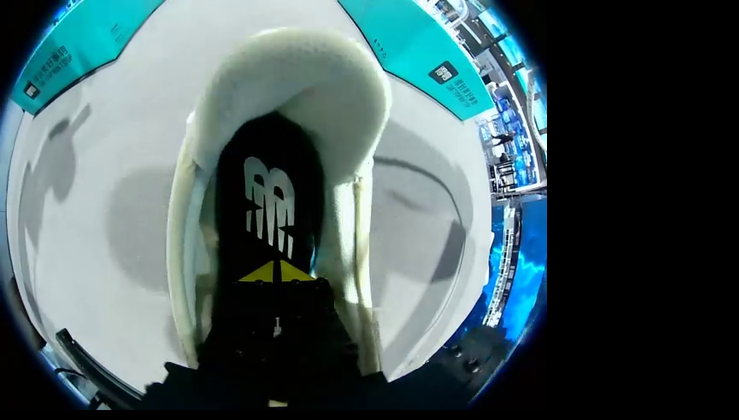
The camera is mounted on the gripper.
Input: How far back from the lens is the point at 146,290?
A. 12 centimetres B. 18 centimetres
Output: A.
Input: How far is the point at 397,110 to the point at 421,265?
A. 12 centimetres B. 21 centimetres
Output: B.
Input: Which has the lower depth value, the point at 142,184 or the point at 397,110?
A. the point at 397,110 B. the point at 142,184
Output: B.
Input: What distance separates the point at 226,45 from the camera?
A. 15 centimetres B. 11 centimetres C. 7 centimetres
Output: A.
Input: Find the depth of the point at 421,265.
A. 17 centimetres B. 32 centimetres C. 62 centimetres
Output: A.
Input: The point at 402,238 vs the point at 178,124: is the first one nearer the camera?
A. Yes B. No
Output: B.
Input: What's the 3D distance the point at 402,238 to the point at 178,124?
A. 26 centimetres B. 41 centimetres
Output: A.
